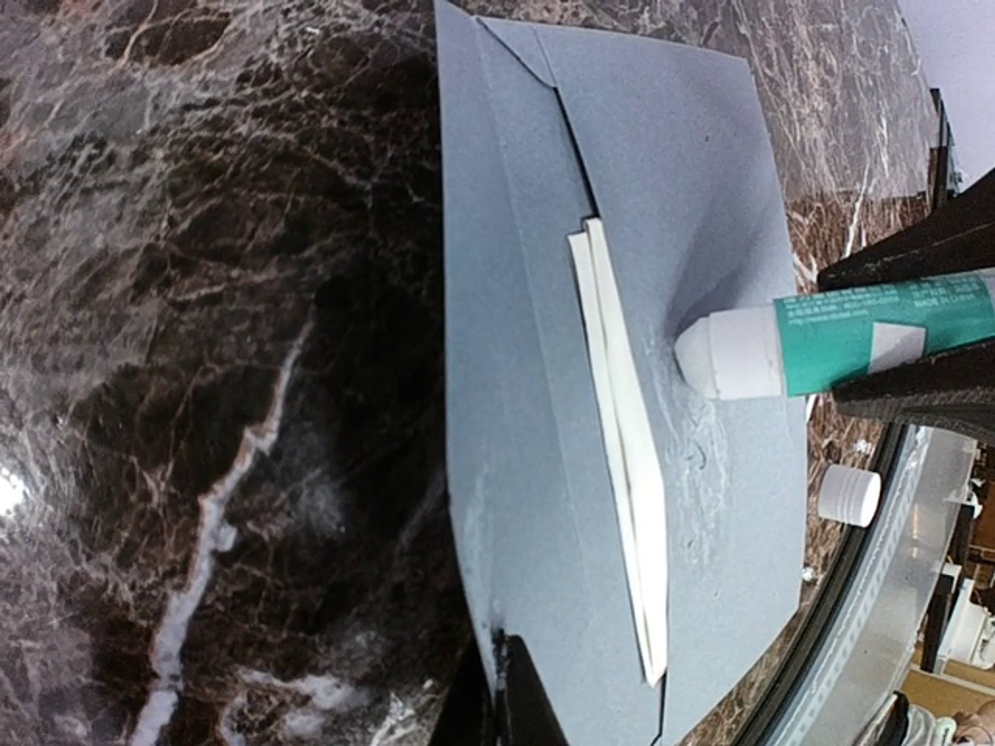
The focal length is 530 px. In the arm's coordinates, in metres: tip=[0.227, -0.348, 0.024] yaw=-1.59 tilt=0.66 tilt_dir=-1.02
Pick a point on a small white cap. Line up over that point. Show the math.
Small white cap: pixel (851, 490)
Going straight down, the gripper lands at: (471, 637)
Gap right in the picture ≈ 0.172 m
Gap up in the picture ≈ -0.002 m
Picture right, in the arm's axes = (cos(yaw), sin(yaw)) = (cos(-1.59), sin(-1.59)) = (-0.019, -1.000)
Picture up, in the arm's axes = (-sin(yaw), cos(yaw)) = (1.000, -0.019)
Move = gap right × picture right + gap up × picture up = 0.172 × (-0.019, -1.000) + (-0.002) × (1.000, -0.019) = (-0.005, -0.172) m
Goal = tip + move = (0.227, -0.348) + (-0.005, -0.172) = (0.222, -0.520) m
Distance to move = √((-0.005)² + (-0.172)²) = 0.172 m
Lined up before the move (within 0.02 m)? 0.172 ≥ 0.02, so no
